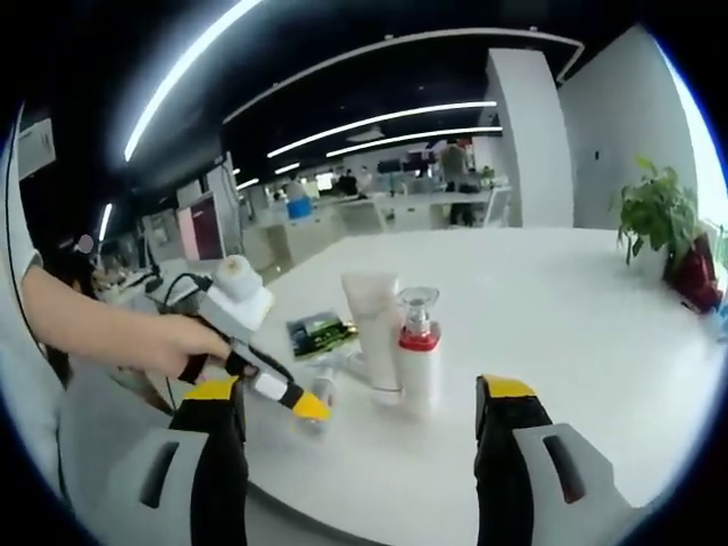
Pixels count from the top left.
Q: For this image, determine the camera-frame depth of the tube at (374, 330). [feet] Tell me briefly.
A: Looks like 0.8 ft.
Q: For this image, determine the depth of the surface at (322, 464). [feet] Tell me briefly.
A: Looks like 0.7 ft.
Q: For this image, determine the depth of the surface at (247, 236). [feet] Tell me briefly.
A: Looks like 11.5 ft.
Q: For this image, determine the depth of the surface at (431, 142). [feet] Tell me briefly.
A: Looks like 13.1 ft.
